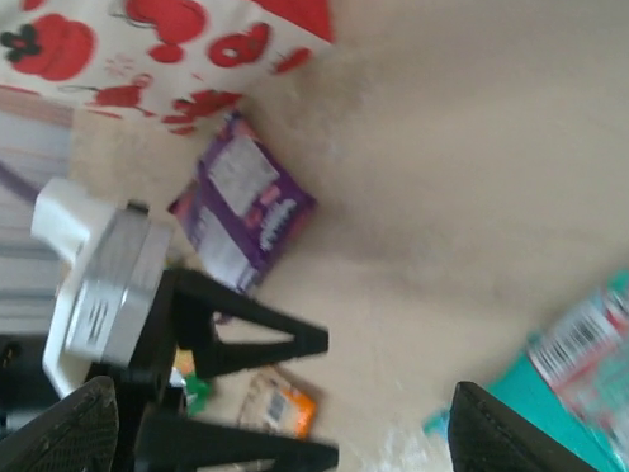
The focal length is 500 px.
I need to know: is pixel (601, 173) over 60 cm from the camera? Return a boolean.

False

Say the depth of the purple packet seen at (245, 208). Give it in centimeters. Digits only.

39.6

Pixel (561, 308) and pixel (346, 160): which of them is farther from the lens?

pixel (346, 160)

Farther one, pixel (545, 132) or pixel (391, 306)?

pixel (391, 306)

